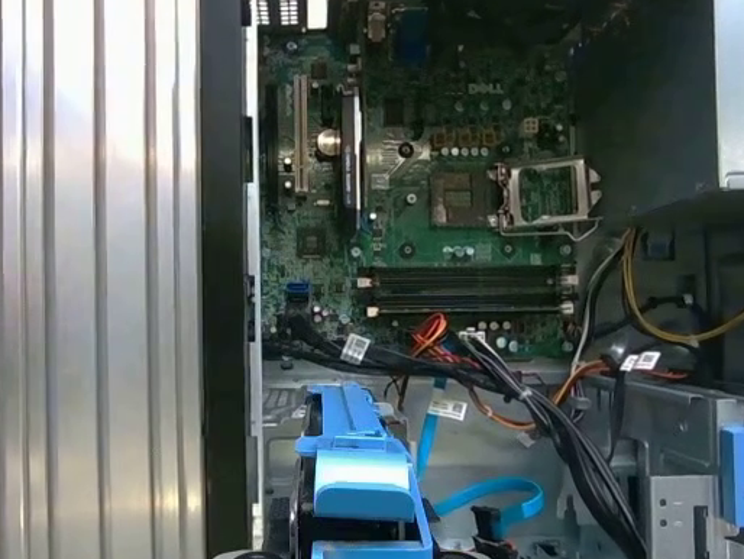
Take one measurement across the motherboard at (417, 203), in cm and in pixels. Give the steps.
Actual size ≈ 20.6 cm
Edges: (410, 327), (426, 54)
Size in the image = √((426 − 410)² + (327 − 54)²) = 273 px
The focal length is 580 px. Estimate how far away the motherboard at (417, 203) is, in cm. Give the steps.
Distance from the camera = focal length × actual size ÷ size in the image = 580 × 20.6 ÷ 273 = 43.8 cm
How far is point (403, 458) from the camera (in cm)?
12.7
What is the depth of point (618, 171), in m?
0.38
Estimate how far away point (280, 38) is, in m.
0.43
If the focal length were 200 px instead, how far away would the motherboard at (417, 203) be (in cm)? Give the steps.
Distance from the camera = focal length × actual size ÷ size in the image = 200 × 20.6 ÷ 273 = 15.1 cm
